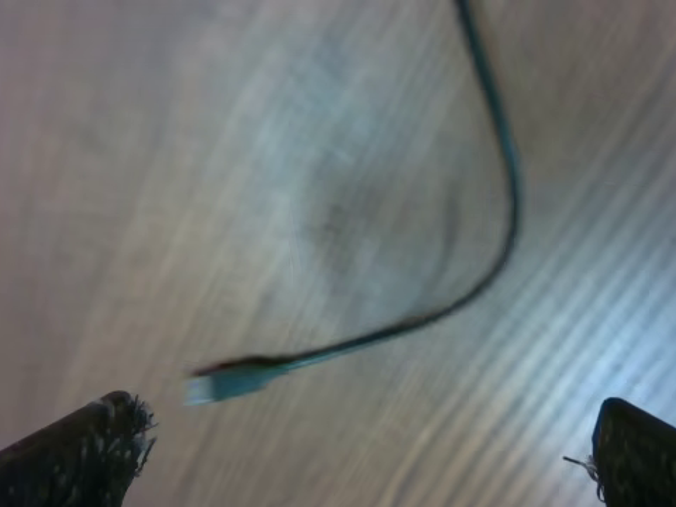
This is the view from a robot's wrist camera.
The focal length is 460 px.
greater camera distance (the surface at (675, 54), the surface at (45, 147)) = surface at (45, 147)
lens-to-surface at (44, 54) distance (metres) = 0.20
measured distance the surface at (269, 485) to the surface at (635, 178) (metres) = 0.22
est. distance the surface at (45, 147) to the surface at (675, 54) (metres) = 0.26
